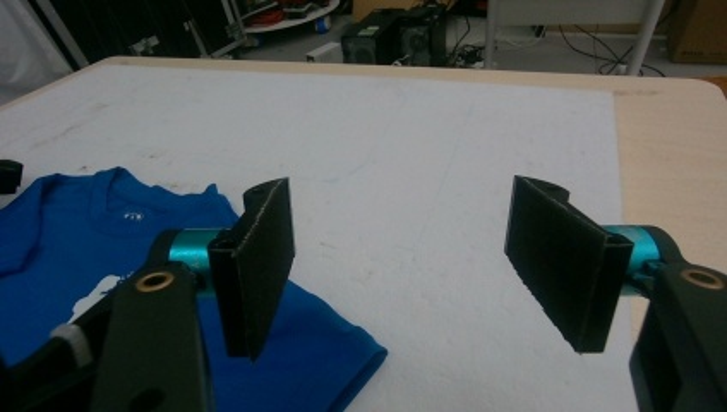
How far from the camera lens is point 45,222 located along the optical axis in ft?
1.060

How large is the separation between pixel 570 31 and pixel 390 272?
2.485 m

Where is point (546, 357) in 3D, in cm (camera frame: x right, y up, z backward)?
(9.1, -7.6, -18.5)

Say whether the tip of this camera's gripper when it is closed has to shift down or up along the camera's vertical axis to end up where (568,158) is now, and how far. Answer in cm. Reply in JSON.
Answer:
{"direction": "up", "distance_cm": 4.4}

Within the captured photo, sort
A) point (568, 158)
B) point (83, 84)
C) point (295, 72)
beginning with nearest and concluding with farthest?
point (568, 158), point (295, 72), point (83, 84)

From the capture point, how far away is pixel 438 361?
0.627 ft

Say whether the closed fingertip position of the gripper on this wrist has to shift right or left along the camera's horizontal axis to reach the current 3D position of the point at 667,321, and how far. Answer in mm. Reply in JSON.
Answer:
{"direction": "right", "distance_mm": 41}

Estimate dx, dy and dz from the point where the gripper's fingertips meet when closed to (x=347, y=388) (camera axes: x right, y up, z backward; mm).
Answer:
(-16, -81, -65)

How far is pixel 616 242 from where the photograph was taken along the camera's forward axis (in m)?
0.071

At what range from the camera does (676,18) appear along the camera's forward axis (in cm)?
179.0

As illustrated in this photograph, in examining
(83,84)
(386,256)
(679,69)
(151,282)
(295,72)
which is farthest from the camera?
(679,69)

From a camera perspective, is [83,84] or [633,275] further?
[83,84]

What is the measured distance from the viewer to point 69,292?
0.258 meters

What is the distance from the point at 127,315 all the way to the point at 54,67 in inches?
81.20

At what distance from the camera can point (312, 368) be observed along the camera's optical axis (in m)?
0.188

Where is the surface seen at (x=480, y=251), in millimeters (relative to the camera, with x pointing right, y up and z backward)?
(76, -30, -239)

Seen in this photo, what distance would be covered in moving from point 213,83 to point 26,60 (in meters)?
1.561

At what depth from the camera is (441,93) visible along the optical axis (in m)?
0.406

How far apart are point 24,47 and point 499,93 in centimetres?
192.1

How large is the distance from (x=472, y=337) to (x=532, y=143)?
19.2 cm

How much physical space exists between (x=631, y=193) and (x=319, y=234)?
22.2 centimetres

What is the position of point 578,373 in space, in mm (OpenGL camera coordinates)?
(103, -80, -177)

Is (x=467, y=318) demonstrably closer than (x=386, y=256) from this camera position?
Yes

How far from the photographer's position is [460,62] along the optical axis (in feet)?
6.426

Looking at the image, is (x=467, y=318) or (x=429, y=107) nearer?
(x=467, y=318)

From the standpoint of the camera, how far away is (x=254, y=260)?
0.266ft

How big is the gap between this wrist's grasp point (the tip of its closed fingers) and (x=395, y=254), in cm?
13.8
